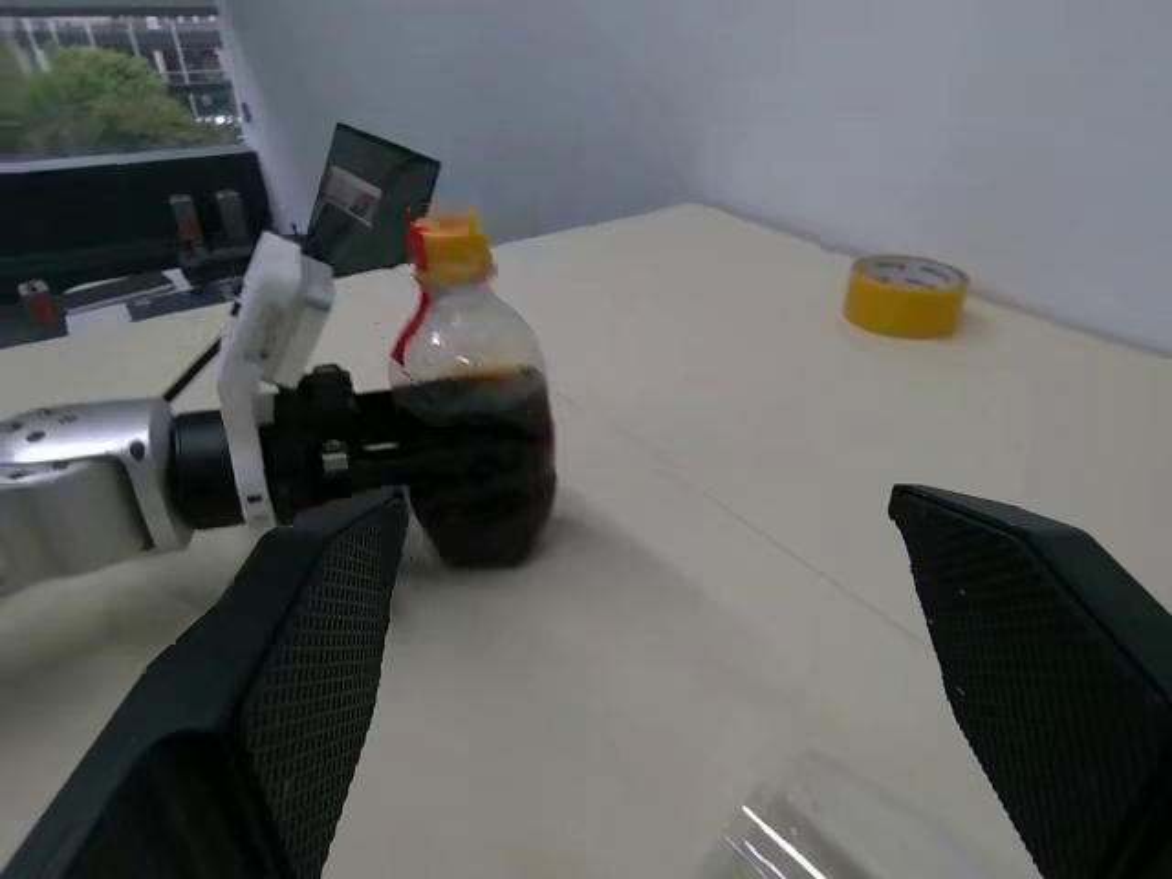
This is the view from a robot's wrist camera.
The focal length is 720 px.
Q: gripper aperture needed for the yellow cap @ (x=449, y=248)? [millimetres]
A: Just about 31 mm.
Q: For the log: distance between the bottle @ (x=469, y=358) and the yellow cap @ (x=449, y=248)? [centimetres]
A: Best guess: 4 cm.
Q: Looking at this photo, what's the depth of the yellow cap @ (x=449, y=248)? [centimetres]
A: Close to 28 cm.
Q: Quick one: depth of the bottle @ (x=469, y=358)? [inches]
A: 11 in or so.
